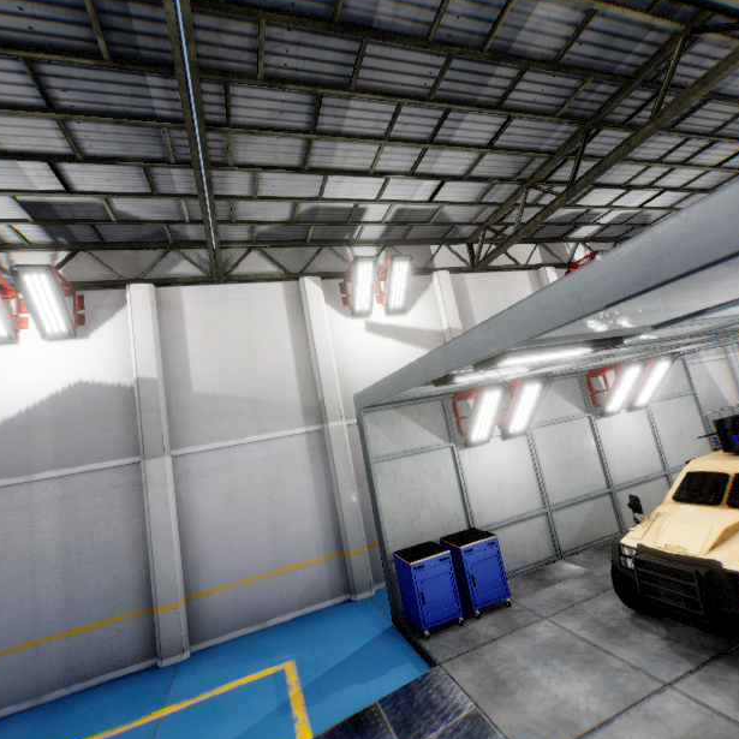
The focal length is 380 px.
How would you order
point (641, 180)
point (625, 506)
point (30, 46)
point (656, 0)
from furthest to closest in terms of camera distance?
point (641, 180) → point (625, 506) → point (656, 0) → point (30, 46)

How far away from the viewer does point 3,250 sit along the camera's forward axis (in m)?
8.41

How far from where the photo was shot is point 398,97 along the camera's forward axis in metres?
6.48

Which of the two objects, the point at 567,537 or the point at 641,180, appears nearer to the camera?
the point at 567,537

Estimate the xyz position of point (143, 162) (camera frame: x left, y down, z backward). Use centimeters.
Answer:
(403, -369, -688)

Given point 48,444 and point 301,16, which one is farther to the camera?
point 48,444

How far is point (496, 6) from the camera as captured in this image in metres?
5.37

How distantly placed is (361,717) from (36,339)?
30.5 feet

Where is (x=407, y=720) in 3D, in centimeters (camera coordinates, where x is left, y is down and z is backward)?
(-48, 439, -483)

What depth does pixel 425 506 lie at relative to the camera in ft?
26.0

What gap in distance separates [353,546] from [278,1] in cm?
981

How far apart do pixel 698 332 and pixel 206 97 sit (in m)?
8.11

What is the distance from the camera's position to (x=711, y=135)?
912 centimetres

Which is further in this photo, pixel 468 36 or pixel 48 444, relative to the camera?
pixel 48 444

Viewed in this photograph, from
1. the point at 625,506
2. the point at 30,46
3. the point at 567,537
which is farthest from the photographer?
the point at 625,506

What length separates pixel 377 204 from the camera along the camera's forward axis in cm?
959

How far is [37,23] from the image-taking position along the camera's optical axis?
4614 millimetres

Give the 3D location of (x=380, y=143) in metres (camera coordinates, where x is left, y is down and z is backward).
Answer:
(-0.21, -4.39, -7.45)

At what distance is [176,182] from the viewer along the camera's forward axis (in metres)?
7.58

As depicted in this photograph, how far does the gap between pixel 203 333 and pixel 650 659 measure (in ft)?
32.6

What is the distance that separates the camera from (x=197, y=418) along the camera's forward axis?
888 centimetres

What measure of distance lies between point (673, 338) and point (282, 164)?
7453 millimetres

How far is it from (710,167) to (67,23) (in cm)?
1451
